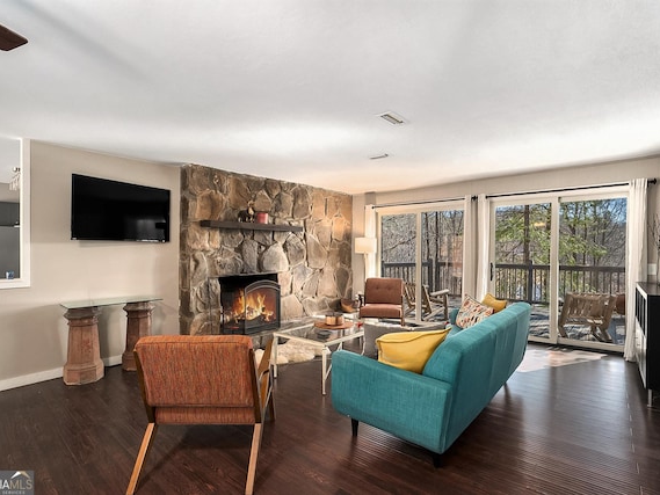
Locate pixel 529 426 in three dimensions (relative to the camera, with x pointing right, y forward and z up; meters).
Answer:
(1.51, 2.76, -1.35)

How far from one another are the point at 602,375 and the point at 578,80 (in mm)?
3152

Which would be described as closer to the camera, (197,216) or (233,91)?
(233,91)

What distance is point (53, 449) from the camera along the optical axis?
7.98ft

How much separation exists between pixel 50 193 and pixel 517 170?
5.66 m

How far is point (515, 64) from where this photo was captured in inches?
85.0

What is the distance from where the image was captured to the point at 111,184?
420 centimetres

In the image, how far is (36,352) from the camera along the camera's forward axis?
3726 millimetres

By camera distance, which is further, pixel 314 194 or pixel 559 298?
pixel 314 194

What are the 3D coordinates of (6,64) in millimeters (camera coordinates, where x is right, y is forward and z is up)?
(-1926, 2182, 1091)

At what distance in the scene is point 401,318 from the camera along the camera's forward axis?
5.50 m

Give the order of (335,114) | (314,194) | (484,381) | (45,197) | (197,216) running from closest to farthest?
1. (484,381)
2. (335,114)
3. (45,197)
4. (197,216)
5. (314,194)

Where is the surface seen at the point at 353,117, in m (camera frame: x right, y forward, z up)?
(0.19, 3.03, 1.08)

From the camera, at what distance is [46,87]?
2.48 meters

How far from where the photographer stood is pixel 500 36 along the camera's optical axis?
188 cm

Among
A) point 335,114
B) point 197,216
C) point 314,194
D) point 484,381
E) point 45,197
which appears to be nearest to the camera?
point 484,381

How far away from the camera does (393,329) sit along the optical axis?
4.58m

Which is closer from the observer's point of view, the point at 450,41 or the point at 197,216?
the point at 450,41

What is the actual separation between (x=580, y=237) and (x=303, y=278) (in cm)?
412

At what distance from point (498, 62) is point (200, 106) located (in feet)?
6.87

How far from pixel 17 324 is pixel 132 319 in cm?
100

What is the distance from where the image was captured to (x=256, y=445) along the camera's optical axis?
204cm

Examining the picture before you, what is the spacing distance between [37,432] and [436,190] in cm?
573
